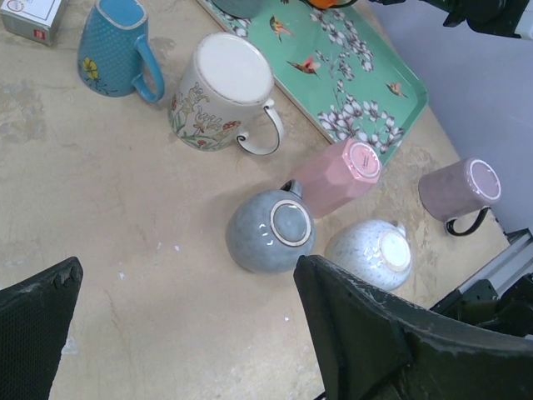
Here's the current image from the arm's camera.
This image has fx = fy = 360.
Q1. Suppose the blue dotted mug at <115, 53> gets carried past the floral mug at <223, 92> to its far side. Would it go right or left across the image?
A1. right

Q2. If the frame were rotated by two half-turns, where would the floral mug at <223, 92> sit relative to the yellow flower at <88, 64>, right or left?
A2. right

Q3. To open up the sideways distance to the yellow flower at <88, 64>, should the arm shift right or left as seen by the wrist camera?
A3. right

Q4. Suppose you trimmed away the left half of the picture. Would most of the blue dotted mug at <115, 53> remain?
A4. no

